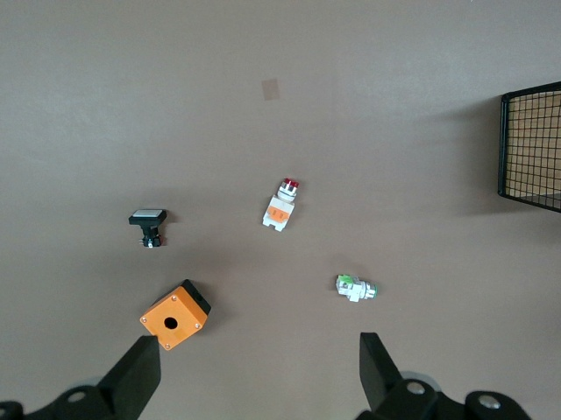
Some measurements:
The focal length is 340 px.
- How much larger is the depth of the spot at 24,328 than that of the red button at 280,206?
- 0.089 metres
- Can you tell how far the spot at 290,15 is from the camera?
- 0.494 metres
- Tell me the distance from the viewpoint to the spot at 38,214.
- 0.571 metres
- Which is the far one, the spot at 151,55 or the spot at 247,275?
- the spot at 247,275
